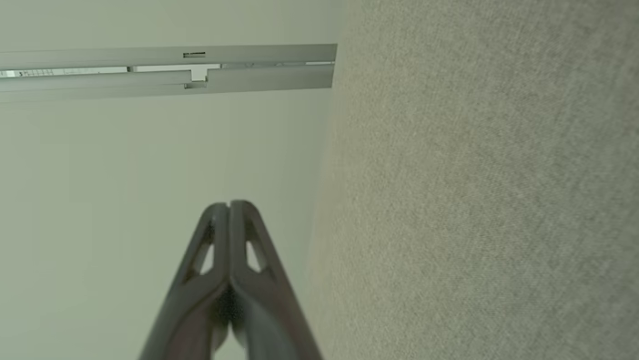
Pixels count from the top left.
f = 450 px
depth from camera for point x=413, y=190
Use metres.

0.269

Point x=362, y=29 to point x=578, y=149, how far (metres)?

0.199

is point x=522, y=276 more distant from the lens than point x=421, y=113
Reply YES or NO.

NO

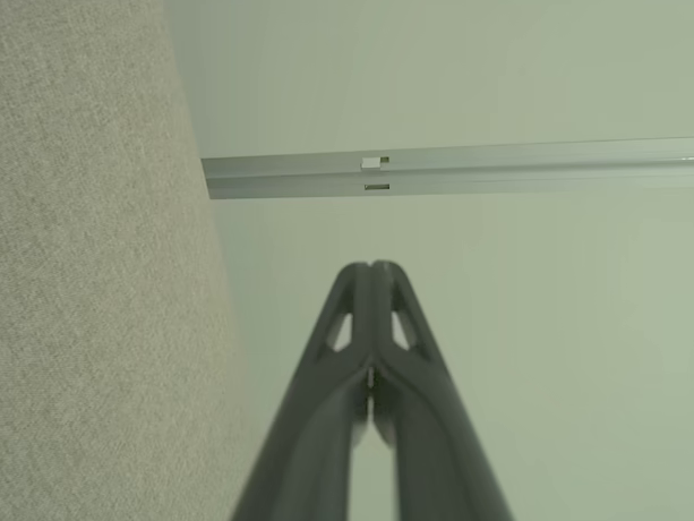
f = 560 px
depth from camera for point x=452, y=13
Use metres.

0.625

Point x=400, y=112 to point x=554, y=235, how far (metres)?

0.272

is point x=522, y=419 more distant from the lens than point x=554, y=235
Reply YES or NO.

YES

